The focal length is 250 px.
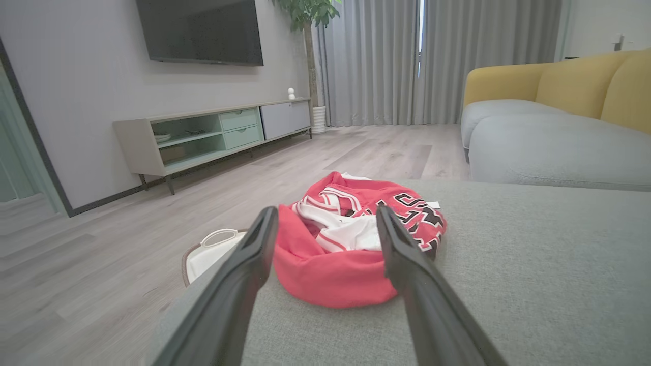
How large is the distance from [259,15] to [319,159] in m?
1.78

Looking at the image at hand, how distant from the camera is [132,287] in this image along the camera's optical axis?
0.85 metres

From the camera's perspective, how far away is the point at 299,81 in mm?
3431

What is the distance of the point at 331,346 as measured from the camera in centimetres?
21.1

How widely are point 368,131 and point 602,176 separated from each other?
9.379ft

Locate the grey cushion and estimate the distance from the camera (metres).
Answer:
(533, 284), 0.228 metres

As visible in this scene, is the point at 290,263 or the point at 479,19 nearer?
the point at 290,263

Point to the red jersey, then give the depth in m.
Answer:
[335, 277], 0.232 m

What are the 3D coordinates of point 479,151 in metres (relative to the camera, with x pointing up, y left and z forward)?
(0.190, -0.682, 1.091)

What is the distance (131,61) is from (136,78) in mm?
109

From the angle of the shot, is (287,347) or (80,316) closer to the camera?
(287,347)

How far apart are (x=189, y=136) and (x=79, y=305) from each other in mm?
1332

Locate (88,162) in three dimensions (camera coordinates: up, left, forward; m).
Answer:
(0.198, 1.482, 1.499)

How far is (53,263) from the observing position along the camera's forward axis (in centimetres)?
101.6

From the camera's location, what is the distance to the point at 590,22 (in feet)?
6.37

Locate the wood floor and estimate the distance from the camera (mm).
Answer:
(101, 284), 871 mm

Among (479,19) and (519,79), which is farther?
(479,19)

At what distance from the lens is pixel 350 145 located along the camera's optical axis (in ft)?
8.74

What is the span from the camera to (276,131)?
253.9 centimetres

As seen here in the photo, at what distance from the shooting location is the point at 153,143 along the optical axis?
1492mm
